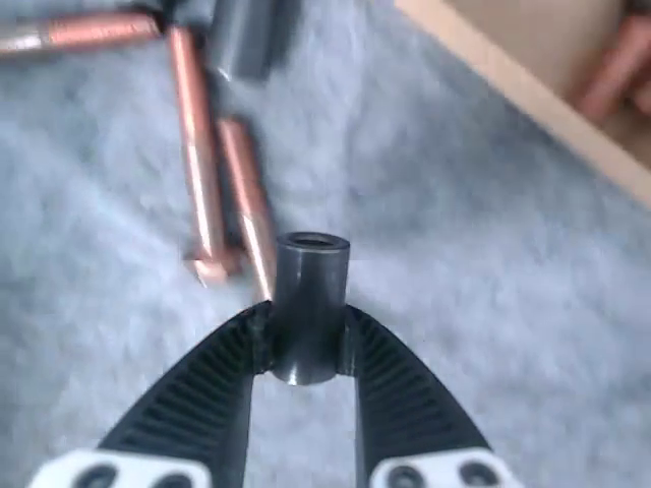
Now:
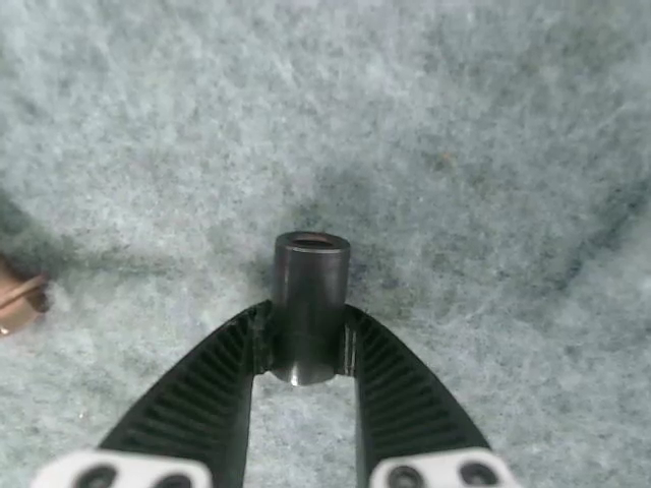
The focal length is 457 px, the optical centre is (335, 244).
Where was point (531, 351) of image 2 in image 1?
[598, 437]
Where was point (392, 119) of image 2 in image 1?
[588, 276]
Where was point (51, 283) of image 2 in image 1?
hidden
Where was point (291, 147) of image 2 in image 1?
[513, 272]
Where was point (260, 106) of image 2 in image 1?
[508, 242]
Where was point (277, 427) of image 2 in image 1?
hidden
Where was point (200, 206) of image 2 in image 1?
[430, 290]
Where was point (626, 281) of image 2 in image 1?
out of view
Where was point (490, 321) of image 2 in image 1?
[583, 414]
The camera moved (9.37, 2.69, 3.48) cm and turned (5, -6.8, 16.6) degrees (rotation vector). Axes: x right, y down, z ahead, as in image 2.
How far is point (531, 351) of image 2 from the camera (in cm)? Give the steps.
In image 1: (598, 437)
Lens distortion: small
Without the rotation = (598, 437) rotated by (-5, 6.8, -16.6) degrees = (745, 401)
Parallax in x = 745 - 531 = 214 px
Pixels from centre = 745 - 335 = 410 px
Depth = (focal length * move right - pixels from centre * move ahead) / parallax = (457 * 9.37 - 410 * 3.48) / 214 = (4282.09 - 1426.8) / 214 = 2855.29 / 214 = 13.3 cm
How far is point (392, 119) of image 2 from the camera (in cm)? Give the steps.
In image 1: (588, 276)
Lens distortion: small
Without the rotation = (588, 276) rotated by (-5, 6.8, -16.6) degrees = (669, 232)
Parallax in x = 669 - 392 = 277 px
Pixels from centre = 669 - 335 = 334 px
Depth = (focal length * move right - pixels from centre * move ahead) / parallax = (457 * 9.37 - 334 * 3.48) / 277 = (4282.09 - 1162.32) / 277 = 3119.77 / 277 = 11.3 cm
